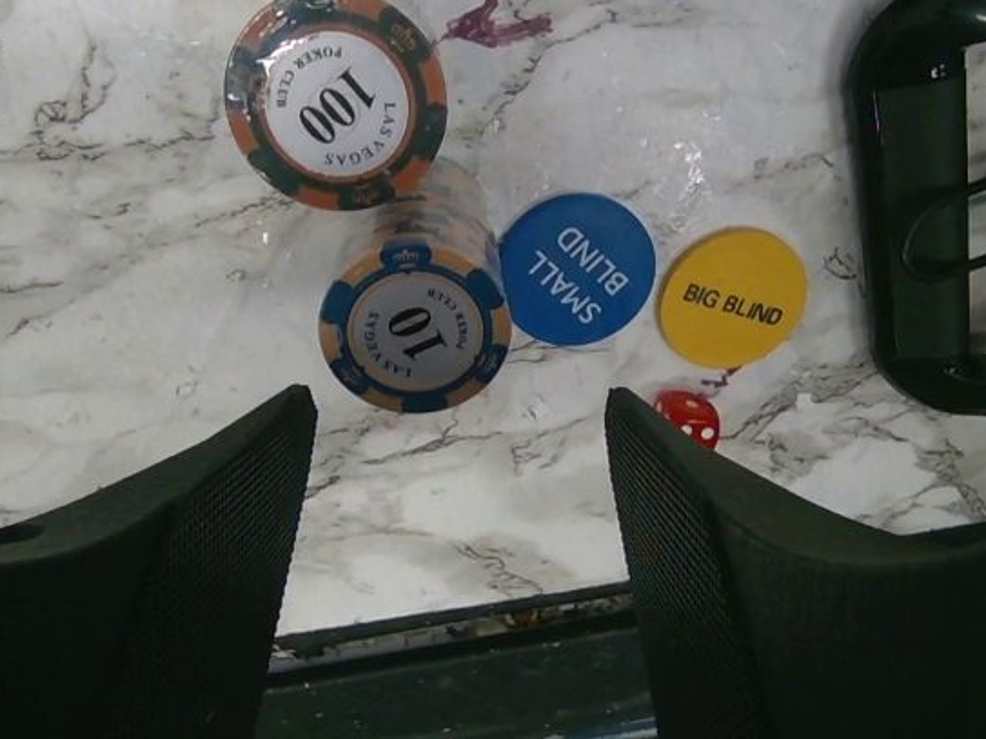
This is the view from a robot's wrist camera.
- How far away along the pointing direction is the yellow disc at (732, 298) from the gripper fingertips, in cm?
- around 6.6 cm
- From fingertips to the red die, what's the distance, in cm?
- around 10.9 cm
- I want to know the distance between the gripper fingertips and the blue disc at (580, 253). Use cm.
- around 8.1 cm
